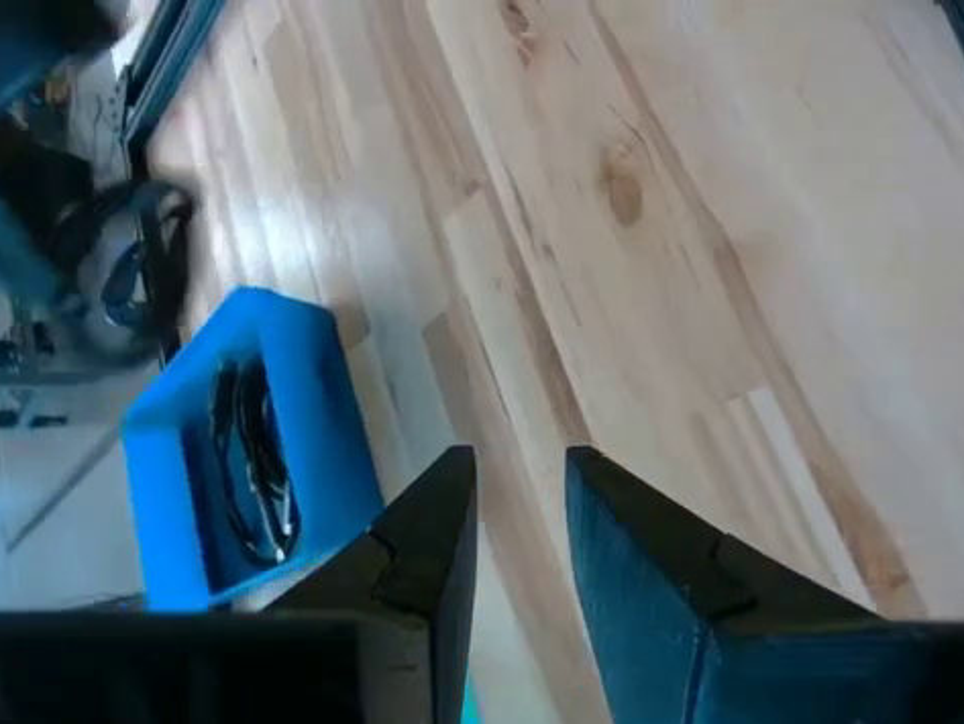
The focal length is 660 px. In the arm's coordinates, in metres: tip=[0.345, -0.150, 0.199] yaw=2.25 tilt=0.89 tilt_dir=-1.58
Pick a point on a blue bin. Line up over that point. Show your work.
Blue bin: at (270, 325)
Spot straight below the gripper: (840, 484)
Gap right in the image ≈ -0.308 m
Gap up in the image ≈ 0.104 m
Image right, in the arm's axes = (cos(yaw), sin(yaw)) = (cos(2.25), sin(2.25)) = (-0.628, 0.778)
Image up, in the arm's axes = (-sin(yaw), cos(yaw)) = (-0.778, -0.628)
Move = gap right · image right + gap up · image up = -0.308 · (-0.628, 0.778) + 0.104 · (-0.778, -0.628) = (0.113, -0.305) m
Target = tip + move = (0.345, -0.150) + (0.113, -0.305) = (0.458, -0.455) m
Length of the move = √(0.113² + (-0.305)²) = 0.325 m
Already lined up (within 0.02 m)? 0.325 ≥ 0.02, so no
